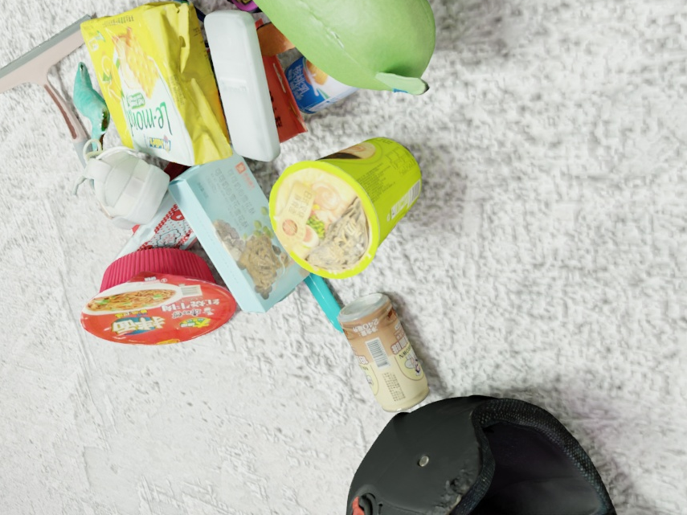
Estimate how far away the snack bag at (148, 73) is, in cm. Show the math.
Opposite edges: (142, 4), (188, 166)
Real size ≈ 17.7 cm
Size in the image = √((188 - 142)² + (166 - 4)²) = 168 px
Focal length ≈ 740 px
Distance from the camera = focal length · real size / size in the image = 740 · 17.7 / 168 = 78.0 cm
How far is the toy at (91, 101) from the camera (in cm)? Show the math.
Opposite edges: (80, 62), (101, 149)
Real size ≈ 11.0 cm
Size in the image = √((101 - 80)² + (149 - 62)²) = 89 px
Distance from the camera = focal length · real size / size in the image = 740 · 11.0 / 89 = 91.5 cm
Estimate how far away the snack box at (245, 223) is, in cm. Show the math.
Opposite edges: (200, 165), (280, 301)
Real size ≈ 17.2 cm
Size in the image = √((280 - 200)² + (301 - 165)²) = 158 px
Distance from the camera = focal length · real size / size in the image = 740 · 17.2 / 158 = 80.6 cm
